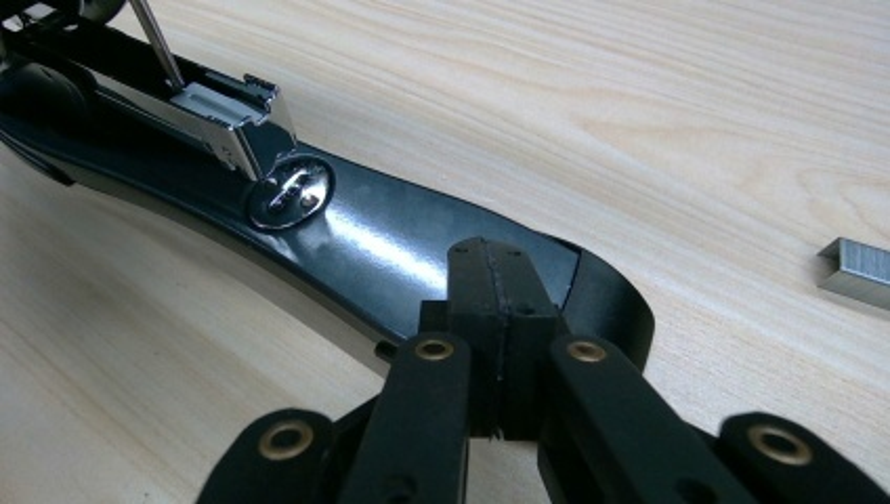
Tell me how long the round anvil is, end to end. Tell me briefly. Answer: Approximately 27 millimetres.
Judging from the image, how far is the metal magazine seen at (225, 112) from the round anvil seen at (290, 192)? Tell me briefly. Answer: They're about 26 millimetres apart.
